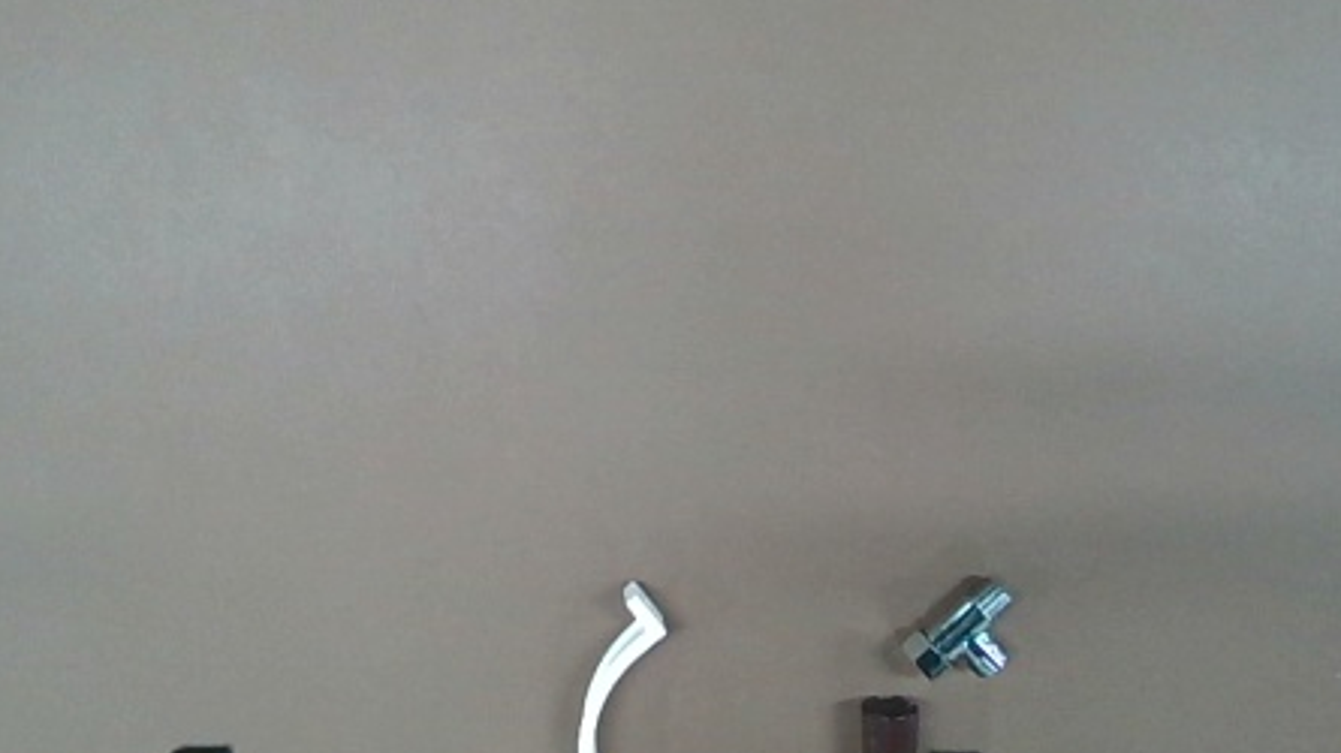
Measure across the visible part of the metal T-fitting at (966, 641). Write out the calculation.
Actual size ≈ 5.6 cm
Edges: (931, 677), (1010, 598)
Size in pixels = √((1010 − 931)² + (677 − 598)²) = 112 px
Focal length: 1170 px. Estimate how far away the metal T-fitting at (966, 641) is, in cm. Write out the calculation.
Depth = focal length × actual size / size in pixels = 1170 × 5.6 / 112 = 58.5 cm
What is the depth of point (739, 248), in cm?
58.9
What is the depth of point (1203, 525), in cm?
59.7
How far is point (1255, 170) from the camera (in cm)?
58.1
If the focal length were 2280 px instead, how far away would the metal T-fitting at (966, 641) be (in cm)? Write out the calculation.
Depth = focal length × actual size / size in pixels = 2280 × 5.6 / 112 = 114.0 cm
